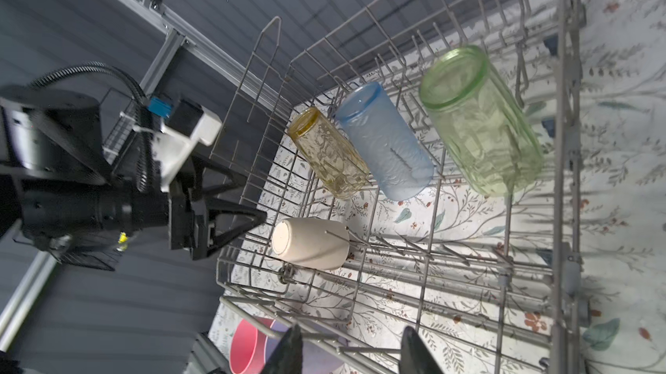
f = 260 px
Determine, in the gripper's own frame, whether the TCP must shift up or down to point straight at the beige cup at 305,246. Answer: down
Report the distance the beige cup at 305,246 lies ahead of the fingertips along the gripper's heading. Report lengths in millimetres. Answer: 238 millimetres
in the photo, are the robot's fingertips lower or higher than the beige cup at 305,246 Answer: lower
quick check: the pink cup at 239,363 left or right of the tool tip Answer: left
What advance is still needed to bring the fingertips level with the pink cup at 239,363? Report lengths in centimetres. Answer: 20.3 centimetres
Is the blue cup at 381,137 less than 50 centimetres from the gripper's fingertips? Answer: yes
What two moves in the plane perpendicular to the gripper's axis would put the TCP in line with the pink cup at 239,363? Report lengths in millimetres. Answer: left: 185 millimetres, then down: 338 millimetres
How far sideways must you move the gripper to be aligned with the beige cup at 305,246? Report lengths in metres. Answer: left: 0.069 metres
